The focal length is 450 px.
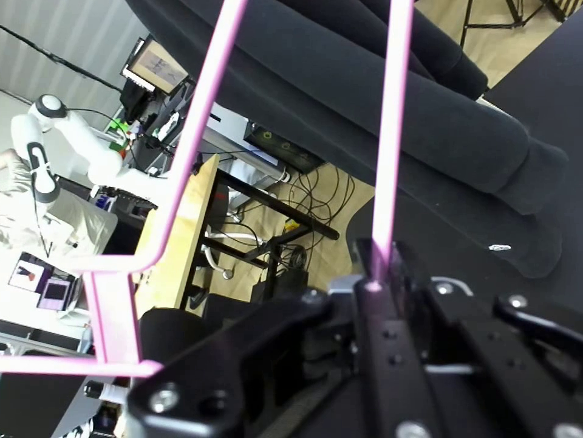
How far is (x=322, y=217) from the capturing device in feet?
8.636

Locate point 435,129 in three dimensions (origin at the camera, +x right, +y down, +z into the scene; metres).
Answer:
(0.132, -0.082, 0.405)

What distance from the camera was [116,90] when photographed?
4488mm

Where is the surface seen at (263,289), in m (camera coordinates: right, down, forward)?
(-0.157, 0.401, 2.551)

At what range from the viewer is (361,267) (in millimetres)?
151

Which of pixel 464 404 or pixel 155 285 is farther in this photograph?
pixel 155 285

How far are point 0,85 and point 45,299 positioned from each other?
2.256m

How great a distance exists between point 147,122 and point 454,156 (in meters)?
4.180

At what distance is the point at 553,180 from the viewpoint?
0.453 metres

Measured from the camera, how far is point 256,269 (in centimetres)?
296.9

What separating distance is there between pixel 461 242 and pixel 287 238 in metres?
1.805

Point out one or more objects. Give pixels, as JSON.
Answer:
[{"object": "pink coat hanger", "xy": [390, 121]}]

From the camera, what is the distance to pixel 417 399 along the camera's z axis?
76 millimetres

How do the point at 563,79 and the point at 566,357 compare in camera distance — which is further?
the point at 563,79

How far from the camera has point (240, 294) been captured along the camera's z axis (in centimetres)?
301.5

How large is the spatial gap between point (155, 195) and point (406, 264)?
2.231m

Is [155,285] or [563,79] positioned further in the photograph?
[155,285]

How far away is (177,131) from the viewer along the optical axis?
297.7 cm
